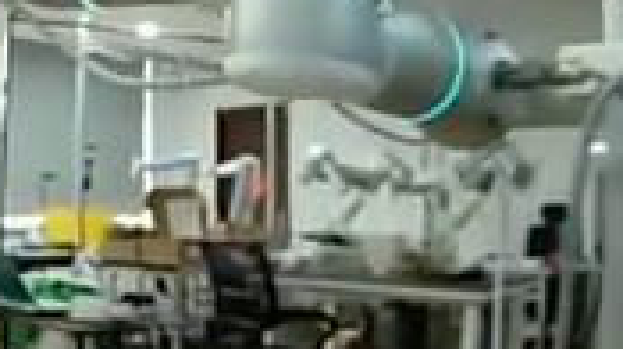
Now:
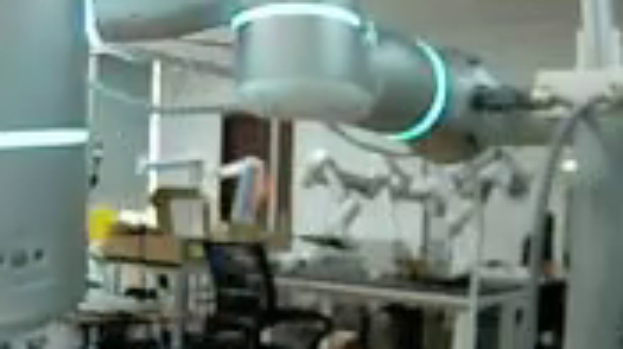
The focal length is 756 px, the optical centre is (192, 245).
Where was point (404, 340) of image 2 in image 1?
[409, 337]
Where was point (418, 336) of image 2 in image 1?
[423, 333]
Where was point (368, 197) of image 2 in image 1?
[369, 192]
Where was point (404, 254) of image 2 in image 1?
[406, 249]
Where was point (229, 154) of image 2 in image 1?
[225, 152]
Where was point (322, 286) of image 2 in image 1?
[324, 285]
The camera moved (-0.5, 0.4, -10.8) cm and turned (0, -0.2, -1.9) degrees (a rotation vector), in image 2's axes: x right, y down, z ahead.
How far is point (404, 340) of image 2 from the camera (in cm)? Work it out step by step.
Match in image 1: (409, 337)
Lens distortion: too large to triangulate
Estimated depth: about 385.2 cm
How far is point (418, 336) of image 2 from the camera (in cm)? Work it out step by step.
Match in image 1: (423, 333)
Lens distortion: too large to triangulate
Estimated depth: about 385.0 cm
